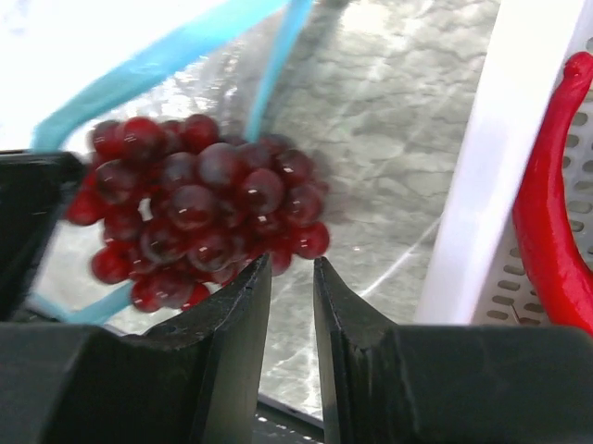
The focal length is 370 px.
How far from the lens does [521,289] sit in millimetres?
185

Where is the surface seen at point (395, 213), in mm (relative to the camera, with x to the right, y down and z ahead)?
(50, -4, 198)

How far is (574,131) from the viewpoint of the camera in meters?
0.155

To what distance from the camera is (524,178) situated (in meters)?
0.157

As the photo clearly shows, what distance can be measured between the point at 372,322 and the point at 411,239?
0.128 metres

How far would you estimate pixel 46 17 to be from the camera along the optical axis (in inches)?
8.49

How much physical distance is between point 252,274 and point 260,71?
4.71 inches

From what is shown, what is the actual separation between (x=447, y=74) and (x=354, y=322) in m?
0.137

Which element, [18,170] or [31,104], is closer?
[18,170]

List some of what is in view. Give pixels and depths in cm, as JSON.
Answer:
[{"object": "red chili", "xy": [552, 213], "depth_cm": 15.4}]

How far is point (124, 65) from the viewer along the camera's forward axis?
0.145 metres

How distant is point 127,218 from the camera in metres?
0.165

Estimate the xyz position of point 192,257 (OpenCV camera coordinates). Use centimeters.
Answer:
(-4.9, 1.6, 15.9)

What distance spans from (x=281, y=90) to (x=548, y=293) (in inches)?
6.33

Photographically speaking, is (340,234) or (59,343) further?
(340,234)

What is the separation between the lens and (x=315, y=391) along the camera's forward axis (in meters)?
0.263

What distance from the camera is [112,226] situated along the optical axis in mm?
166

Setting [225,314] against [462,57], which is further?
[462,57]
